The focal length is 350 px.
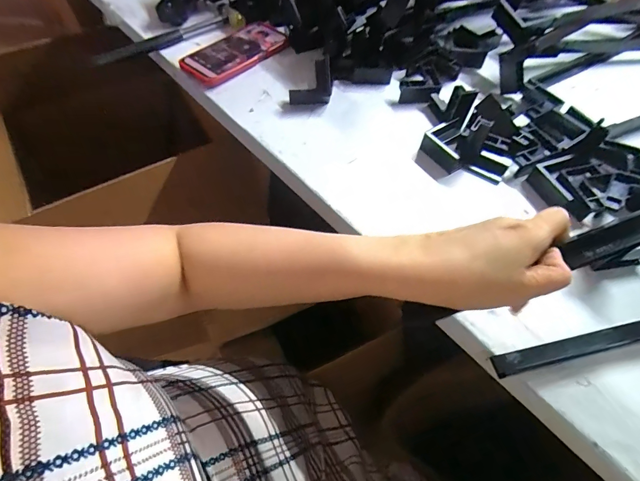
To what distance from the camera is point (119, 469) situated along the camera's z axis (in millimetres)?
209

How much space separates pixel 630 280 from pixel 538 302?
104 millimetres

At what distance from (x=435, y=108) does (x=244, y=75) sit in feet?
0.922

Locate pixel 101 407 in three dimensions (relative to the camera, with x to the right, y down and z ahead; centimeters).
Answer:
(-13.4, 10.3, 21.8)

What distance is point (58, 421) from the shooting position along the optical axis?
190 millimetres

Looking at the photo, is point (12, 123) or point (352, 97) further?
point (12, 123)

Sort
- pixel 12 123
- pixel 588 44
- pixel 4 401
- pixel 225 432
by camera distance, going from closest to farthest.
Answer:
pixel 4 401 < pixel 225 432 < pixel 588 44 < pixel 12 123

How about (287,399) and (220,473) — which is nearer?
(220,473)

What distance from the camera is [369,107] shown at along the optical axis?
0.498 m

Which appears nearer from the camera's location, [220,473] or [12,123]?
[220,473]

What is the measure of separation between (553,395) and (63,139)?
3.714 feet

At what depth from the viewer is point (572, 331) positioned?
1.049ft

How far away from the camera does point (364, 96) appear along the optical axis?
512mm

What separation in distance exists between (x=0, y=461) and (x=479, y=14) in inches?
30.87

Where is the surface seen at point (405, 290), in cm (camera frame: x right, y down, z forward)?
(6.3, 3.6, 25.8)

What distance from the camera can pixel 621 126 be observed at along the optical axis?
46.1cm

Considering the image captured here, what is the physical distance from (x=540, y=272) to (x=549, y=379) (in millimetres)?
117

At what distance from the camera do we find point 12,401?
0.173m

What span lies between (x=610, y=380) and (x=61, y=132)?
1.145 m

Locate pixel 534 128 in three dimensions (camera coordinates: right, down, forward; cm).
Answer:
(26.4, -13.8, 43.7)

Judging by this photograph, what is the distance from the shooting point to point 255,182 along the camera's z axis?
682 mm

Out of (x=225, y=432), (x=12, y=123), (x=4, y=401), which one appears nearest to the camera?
(x=4, y=401)

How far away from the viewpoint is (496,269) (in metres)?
0.238
